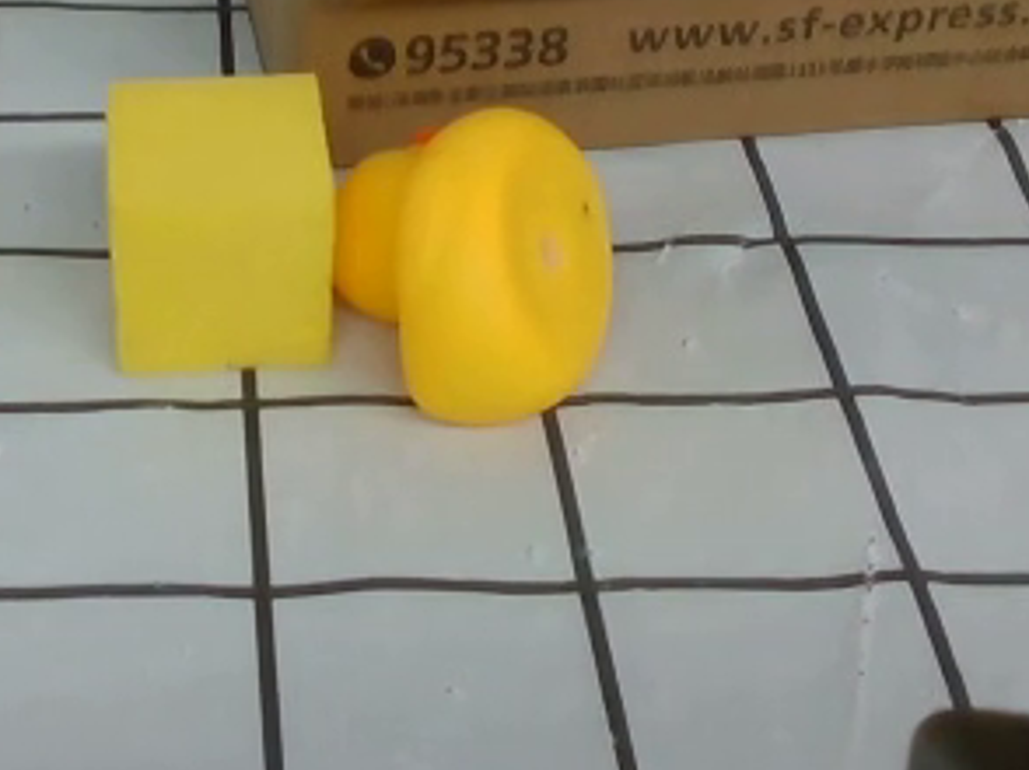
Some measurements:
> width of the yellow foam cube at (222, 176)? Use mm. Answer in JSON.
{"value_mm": 35}
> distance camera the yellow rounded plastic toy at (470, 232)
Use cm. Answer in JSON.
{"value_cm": 31.9}
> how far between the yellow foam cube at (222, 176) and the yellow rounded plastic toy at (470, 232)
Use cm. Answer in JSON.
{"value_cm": 4.0}
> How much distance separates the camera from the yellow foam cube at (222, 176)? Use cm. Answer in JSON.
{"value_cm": 33.0}
